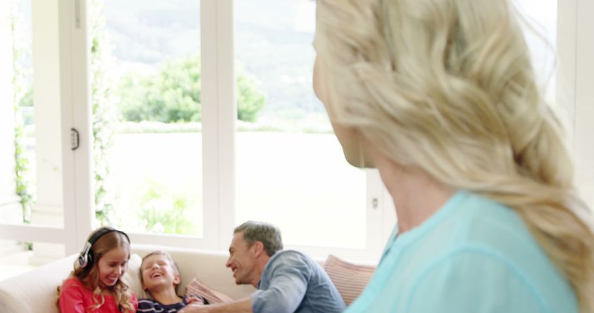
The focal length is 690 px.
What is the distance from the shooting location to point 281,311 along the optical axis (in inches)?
96.6

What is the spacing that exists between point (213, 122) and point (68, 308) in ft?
4.94

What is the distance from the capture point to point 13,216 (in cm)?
456

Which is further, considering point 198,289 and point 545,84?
point 198,289

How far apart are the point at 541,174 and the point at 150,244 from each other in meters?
3.58

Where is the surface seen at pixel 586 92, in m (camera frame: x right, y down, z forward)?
(1.34, -0.30, 3.23)

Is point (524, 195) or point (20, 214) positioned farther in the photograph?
point (20, 214)

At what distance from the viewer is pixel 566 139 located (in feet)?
2.55

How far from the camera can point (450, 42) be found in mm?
716

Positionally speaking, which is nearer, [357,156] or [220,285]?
[357,156]

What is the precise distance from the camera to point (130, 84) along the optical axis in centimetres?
414

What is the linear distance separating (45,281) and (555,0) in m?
2.60

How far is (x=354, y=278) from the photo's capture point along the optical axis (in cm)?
284

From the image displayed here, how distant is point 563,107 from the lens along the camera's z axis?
2.75ft

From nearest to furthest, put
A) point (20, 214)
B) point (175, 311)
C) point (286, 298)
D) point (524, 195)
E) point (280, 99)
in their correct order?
point (524, 195), point (286, 298), point (175, 311), point (280, 99), point (20, 214)

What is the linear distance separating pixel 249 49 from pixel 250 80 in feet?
0.57

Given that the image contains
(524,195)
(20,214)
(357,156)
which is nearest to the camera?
(524,195)

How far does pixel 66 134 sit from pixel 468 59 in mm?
3848

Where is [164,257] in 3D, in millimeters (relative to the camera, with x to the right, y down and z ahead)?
(-607, 461, 3140)

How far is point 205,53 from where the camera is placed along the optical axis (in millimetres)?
3867

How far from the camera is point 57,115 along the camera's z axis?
4.36 metres

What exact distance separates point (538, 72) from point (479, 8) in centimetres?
11

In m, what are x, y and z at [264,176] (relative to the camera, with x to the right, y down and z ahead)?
(-0.19, 0.11, 3.87)
